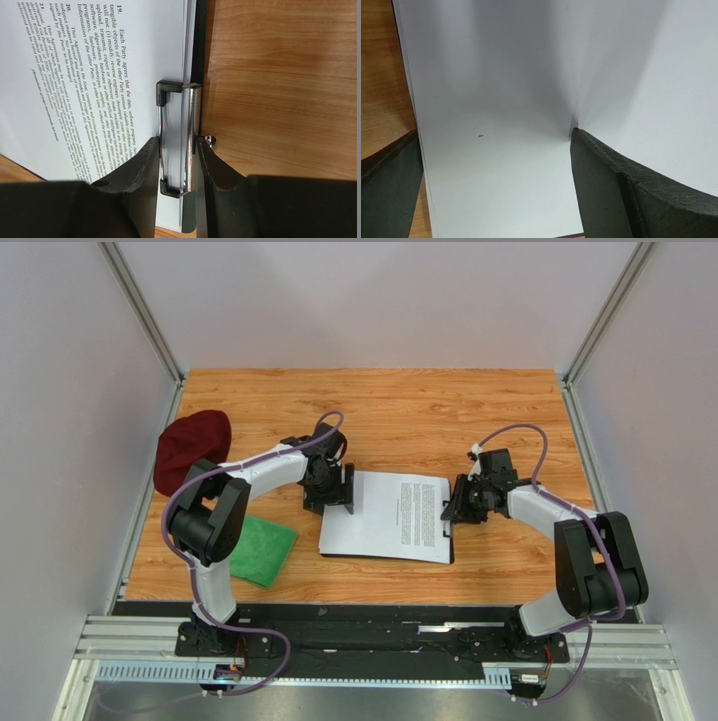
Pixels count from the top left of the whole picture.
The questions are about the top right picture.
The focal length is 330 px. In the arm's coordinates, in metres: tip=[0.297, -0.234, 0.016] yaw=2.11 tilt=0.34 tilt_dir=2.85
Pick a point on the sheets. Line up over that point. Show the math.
Sheets: pixel (512, 25)
Going straight down, the gripper lands at: (493, 128)
Gap right in the picture ≈ 0.007 m
Gap up in the picture ≈ 0.051 m
Picture right, in the arm's axes = (cos(yaw), sin(yaw)) = (cos(2.11), sin(2.11)) = (-0.513, 0.858)
Picture up, in the arm's axes = (-sin(yaw), cos(yaw)) = (-0.858, -0.513)
Move = gap right × picture right + gap up × picture up = 0.007 × (-0.513, 0.858) + 0.051 × (-0.858, -0.513) = (-0.047, -0.020) m
Goal = tip + move = (0.297, -0.234) + (-0.047, -0.020) = (0.250, -0.254) m
Length of the move = √((-0.047)² + (-0.020)²) = 0.051 m
Lined up to begin with (within 0.02 m)? 0.051 ≥ 0.02, so no
